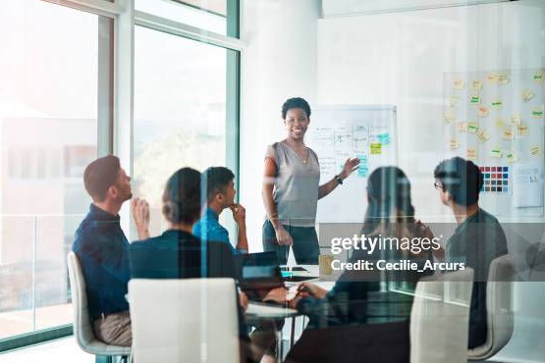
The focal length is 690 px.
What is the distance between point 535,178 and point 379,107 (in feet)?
2.44

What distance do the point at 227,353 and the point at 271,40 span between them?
4.58 feet

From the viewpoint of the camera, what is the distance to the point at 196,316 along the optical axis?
2902 millimetres

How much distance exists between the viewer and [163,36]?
323cm

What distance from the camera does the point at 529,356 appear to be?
9.85 feet

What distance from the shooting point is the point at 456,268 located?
286 cm

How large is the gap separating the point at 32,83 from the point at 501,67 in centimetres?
214

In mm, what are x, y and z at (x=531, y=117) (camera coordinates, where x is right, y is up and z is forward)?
(1065, 264, 2851)

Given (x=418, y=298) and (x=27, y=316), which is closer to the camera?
(x=418, y=298)

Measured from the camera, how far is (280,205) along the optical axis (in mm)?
3127

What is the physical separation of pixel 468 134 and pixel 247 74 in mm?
1017

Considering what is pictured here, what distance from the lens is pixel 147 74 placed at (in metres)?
3.25

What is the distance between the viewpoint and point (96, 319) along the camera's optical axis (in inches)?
126

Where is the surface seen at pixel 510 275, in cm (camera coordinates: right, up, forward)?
(100, -39, 291)

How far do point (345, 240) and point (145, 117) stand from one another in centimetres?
111

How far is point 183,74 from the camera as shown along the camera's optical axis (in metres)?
3.18

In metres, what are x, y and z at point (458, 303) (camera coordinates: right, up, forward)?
(0.76, -0.50, 2.85)

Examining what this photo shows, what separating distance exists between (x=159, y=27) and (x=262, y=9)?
490mm

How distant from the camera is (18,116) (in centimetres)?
329
